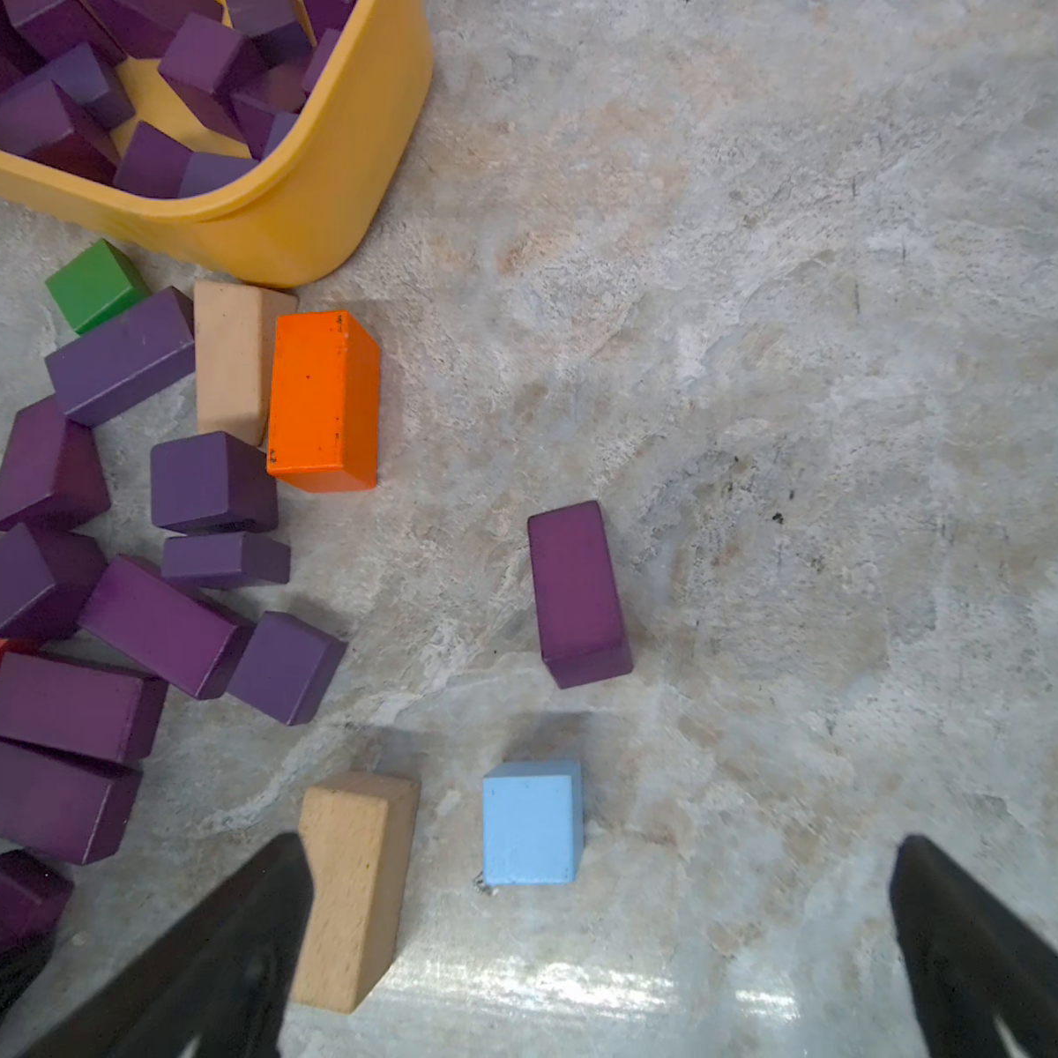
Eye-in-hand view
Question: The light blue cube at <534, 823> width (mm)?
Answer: approx. 35 mm

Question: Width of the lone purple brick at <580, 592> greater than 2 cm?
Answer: yes

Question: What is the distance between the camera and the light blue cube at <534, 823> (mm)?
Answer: approx. 207 mm

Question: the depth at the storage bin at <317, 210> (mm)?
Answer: approx. 237 mm

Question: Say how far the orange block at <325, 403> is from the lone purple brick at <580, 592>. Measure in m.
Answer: approx. 0.123 m

